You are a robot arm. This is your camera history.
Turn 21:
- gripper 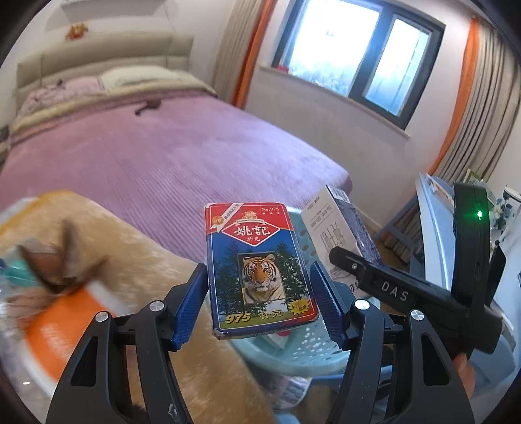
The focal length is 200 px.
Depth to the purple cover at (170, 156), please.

65.6 centimetres.

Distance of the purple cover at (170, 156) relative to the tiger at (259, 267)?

68.3 centimetres.

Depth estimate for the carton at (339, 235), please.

18.3 centimetres.

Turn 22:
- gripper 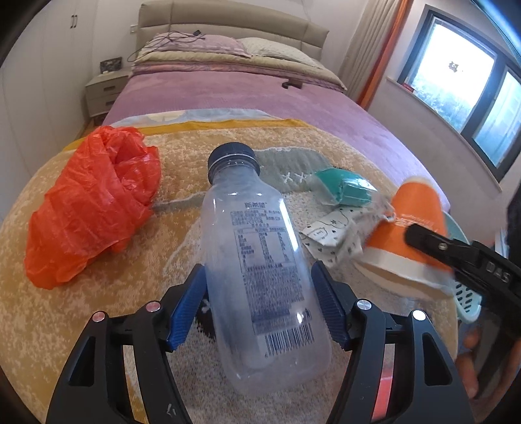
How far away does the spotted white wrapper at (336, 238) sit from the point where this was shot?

14.3 centimetres.

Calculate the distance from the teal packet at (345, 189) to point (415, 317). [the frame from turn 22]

12.8 centimetres.

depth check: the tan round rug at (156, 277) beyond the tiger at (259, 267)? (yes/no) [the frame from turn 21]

Yes.

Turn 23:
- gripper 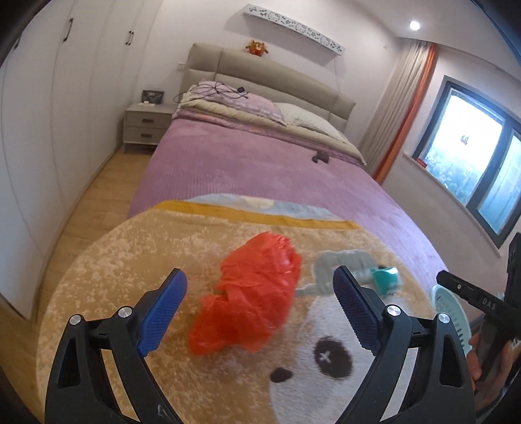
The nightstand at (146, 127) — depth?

145.7 centimetres.

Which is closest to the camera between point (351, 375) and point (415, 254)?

Point (351, 375).

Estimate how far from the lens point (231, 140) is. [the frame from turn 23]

105.7 centimetres.

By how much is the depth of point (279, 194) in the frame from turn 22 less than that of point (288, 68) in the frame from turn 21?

155.1 centimetres.

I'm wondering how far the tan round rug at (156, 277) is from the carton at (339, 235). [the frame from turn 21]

17.9 centimetres.

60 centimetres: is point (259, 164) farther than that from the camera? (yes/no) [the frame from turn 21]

Yes.

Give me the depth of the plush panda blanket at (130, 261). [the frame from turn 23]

15.9 centimetres.

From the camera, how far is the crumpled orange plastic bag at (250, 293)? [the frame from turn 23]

13.2 centimetres.

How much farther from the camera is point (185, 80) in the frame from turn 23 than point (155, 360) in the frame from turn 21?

136.5 centimetres.

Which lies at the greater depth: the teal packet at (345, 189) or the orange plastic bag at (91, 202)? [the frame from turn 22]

The teal packet.

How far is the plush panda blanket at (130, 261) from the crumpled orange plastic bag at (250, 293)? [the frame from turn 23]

12.2 centimetres.

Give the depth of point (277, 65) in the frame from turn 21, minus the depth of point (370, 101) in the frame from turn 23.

-35.4 centimetres.

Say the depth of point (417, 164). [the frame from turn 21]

121.2 centimetres.

